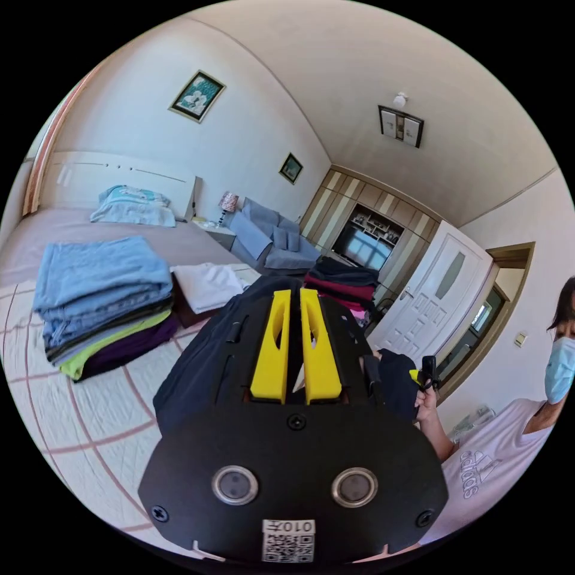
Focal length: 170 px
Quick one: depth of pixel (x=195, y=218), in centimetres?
212.2 centimetres

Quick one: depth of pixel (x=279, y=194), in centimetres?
333.6 centimetres

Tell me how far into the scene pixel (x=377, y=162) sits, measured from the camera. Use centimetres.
274.2 centimetres

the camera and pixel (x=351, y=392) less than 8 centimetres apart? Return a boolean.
true

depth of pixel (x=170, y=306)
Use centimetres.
46.0 centimetres

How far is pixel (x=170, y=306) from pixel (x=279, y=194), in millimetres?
3630 millimetres

